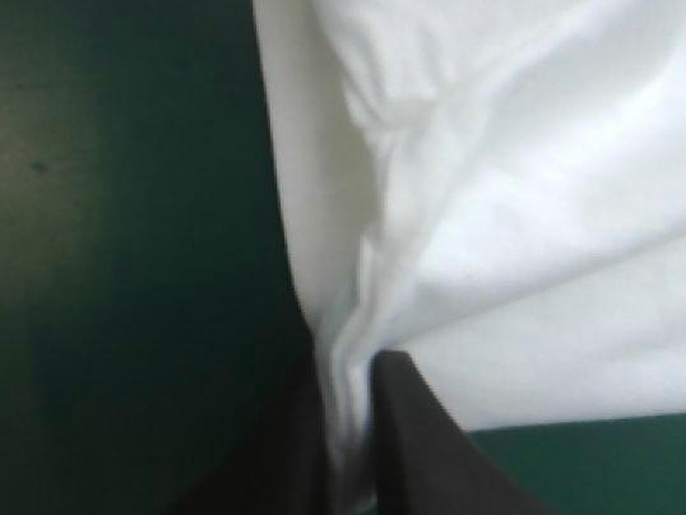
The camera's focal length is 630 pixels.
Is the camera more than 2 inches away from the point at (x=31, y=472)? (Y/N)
Y.

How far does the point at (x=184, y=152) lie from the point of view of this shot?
Approximately 10.7 centimeters.

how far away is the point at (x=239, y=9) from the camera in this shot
Approximately 10.0 centimeters.

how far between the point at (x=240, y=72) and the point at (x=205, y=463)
Approximately 7.2 centimeters.

